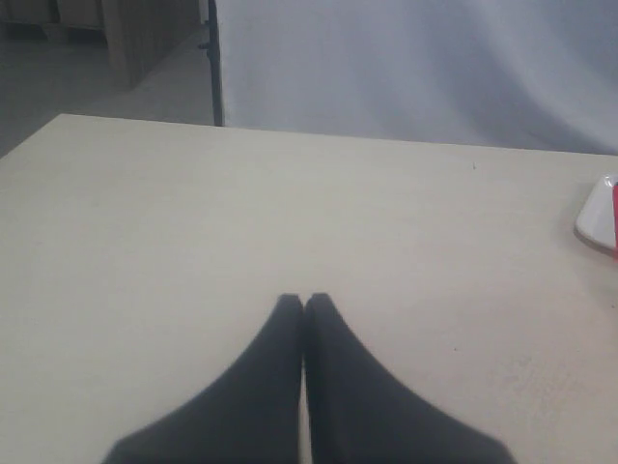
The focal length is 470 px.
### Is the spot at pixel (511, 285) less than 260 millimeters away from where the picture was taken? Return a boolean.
False

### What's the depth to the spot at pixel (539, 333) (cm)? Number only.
37.0

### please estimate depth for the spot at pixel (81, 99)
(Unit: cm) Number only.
229.1

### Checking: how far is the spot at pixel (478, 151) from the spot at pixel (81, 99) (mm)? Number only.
2150

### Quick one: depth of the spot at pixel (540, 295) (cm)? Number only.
40.7

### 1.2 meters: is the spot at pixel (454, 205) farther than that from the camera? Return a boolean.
False

